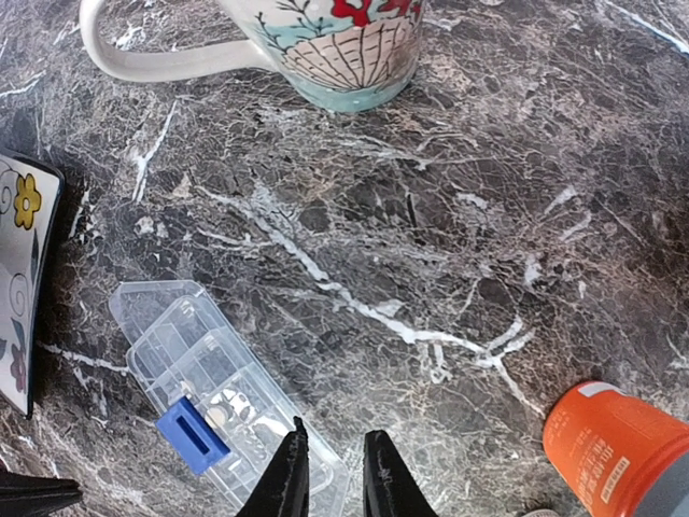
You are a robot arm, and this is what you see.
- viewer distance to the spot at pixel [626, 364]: 0.154 meters
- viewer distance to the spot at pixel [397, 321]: 0.180 meters
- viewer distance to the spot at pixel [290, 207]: 0.192 meters
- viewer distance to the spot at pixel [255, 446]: 0.192 meters
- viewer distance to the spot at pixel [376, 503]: 0.066 meters
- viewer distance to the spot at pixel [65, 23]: 0.245 meters
